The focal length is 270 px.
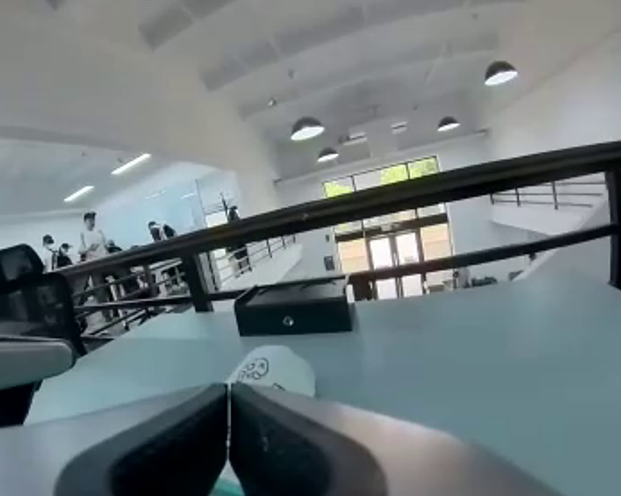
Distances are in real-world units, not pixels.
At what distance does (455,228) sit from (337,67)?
4009 millimetres

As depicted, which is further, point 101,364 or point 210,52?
point 210,52

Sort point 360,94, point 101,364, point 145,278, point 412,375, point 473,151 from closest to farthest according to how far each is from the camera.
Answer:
point 412,375
point 101,364
point 145,278
point 360,94
point 473,151

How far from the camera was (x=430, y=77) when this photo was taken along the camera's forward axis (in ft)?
16.087

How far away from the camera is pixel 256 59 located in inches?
145.61

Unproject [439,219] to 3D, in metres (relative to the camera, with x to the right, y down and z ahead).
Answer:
(2.889, -0.624, 6.128)

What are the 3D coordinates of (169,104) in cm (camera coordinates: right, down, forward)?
(-183.3, -202.2, 311.3)

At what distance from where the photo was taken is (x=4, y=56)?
0.975 metres

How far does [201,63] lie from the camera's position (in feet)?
11.158

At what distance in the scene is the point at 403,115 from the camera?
224.69 inches

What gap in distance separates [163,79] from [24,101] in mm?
2147

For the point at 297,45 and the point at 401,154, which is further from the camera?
the point at 401,154

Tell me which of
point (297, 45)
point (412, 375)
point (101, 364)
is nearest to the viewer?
point (412, 375)

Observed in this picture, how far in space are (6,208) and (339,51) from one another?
6.189 metres

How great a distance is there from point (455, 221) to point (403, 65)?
3.270 metres

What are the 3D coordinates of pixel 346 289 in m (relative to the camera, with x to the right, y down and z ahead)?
(0.074, 0.083, 0.564)

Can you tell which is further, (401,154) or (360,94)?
(401,154)

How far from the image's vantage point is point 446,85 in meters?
5.070

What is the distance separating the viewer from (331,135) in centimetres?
606.5

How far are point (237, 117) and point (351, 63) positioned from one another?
2377 mm

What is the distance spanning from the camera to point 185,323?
72.0 centimetres

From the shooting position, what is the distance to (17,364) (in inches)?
4.12

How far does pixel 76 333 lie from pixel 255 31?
4133 millimetres
